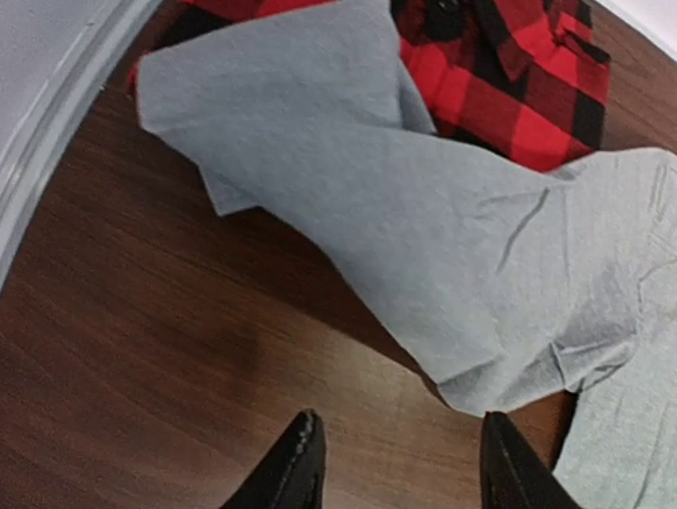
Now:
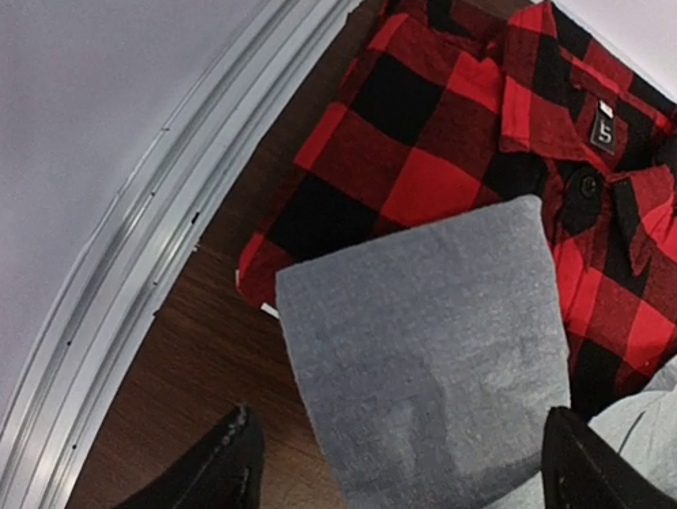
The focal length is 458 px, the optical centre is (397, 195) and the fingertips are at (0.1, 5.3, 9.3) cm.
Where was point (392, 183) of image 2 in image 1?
[259, 5]
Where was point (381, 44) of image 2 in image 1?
out of view
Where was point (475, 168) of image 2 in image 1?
out of view
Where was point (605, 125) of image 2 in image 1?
out of view
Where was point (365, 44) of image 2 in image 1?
out of view
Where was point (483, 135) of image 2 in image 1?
out of view
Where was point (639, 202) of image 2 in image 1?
[505, 17]
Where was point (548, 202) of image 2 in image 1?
[409, 16]
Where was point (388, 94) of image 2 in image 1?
out of view
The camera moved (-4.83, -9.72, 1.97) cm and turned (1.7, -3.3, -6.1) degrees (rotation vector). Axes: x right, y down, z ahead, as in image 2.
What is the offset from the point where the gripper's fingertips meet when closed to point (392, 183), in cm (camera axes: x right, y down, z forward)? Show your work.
In image 1: (259, 5)
Lens distortion: too large to triangulate
Depth ≈ 21.1 cm
Right of the camera = (x - centre x) · depth / focal length = (392 - 397) · 21.1 / 458 = -0.2 cm
Down from the camera = (y - centre y) · depth / focal length = (183 - 195) · 21.1 / 458 = -0.6 cm
From the fingertips = (right, down, depth) - fingertips = (-0.2, -0.6, 21.1) - (0.1, 5.3, 9.3) = (-0.3, -5.9, 11.8) cm
If I closed now, would that point be between the fingertips? no
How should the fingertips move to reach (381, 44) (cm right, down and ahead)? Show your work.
In image 1: out of view, so can't triangulate
Depth ≈ 23.0 cm
Right of the camera ≈ -0.8 cm
Down from the camera ≈ -7.9 cm
From the fingertips = (right, down, depth) - fingertips = (-0.8, -7.9, 23.0) - (0.1, 5.3, 9.3) = (-0.9, -13.2, 13.7) cm
If I closed now, would that point be between the fingertips? no
